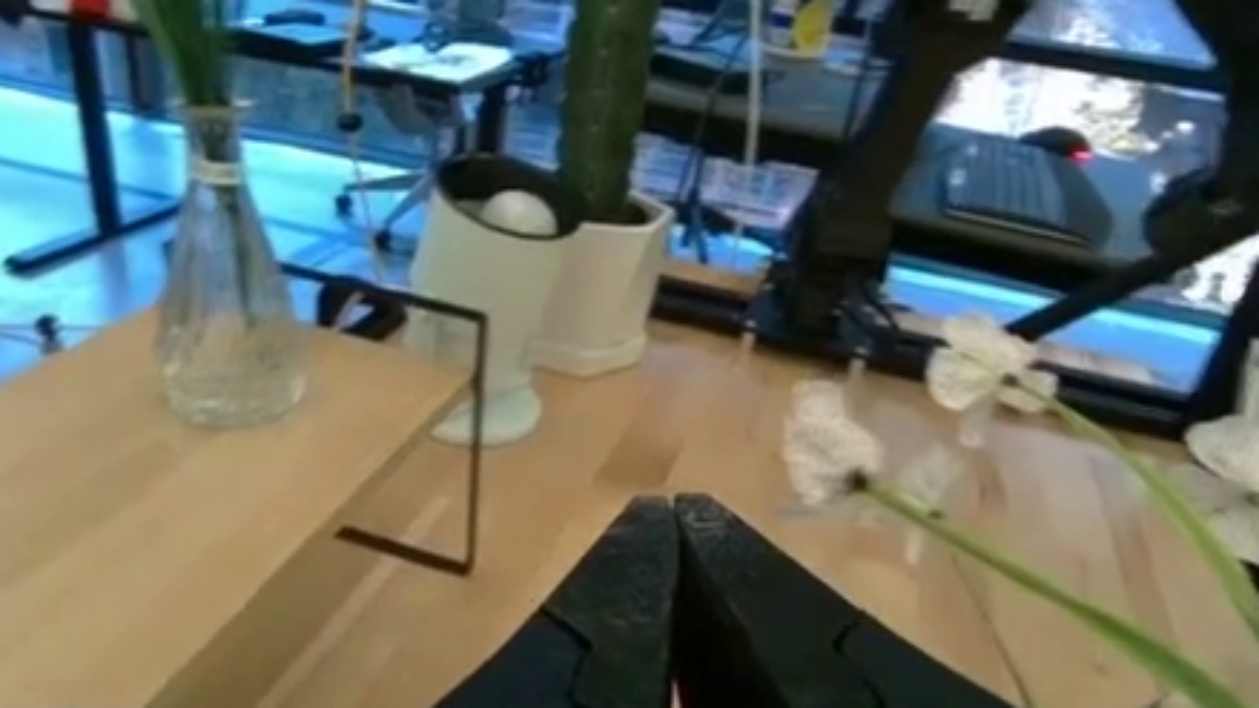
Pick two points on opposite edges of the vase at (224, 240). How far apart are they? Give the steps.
Real span ~ 14.5 cm
Edges: (216, 106), (235, 424)
Span in pixels = sqrt((235 - 216)**2 + (424 - 106)**2) = 319 px
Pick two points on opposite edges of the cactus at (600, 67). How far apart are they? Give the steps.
Real span ~ 6.7 cm
Edges: (565, 64), (647, 71)
Span in pixels = sqrt((647 - 565)**2 + (71 - 64)**2) = 82 px
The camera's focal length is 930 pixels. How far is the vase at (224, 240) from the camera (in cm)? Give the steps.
Distance from the camera = focal length * real span / span in pixels = 930 * 14.5 / 319 = 42.3 cm
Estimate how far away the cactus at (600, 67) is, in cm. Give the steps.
Distance from the camera = focal length * real span / span in pixels = 930 * 6.7 / 82 = 76.0 cm
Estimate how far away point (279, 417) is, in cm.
45.0
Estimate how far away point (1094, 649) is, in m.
0.590
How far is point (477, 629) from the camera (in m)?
0.548
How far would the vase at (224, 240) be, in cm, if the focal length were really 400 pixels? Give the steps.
Distance from the camera = focal length * real span / span in pixels = 400 * 14.5 / 319 = 18.2 cm
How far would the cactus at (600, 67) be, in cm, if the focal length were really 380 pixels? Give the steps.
Distance from the camera = focal length * real span / span in pixels = 380 * 6.7 / 82 = 31.0 cm
